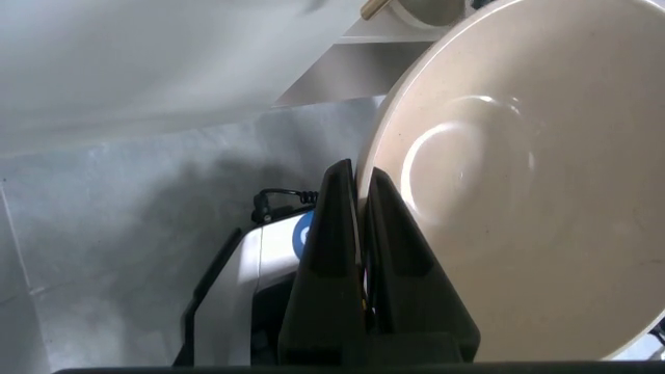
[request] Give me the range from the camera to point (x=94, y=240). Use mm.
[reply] 622 millimetres
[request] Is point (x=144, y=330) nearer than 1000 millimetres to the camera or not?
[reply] yes
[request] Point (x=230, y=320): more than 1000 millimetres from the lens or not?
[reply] no
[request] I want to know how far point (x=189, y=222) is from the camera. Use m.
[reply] 0.697 metres
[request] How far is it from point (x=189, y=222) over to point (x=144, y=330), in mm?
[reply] 224 millimetres
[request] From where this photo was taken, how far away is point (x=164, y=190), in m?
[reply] 0.675 metres
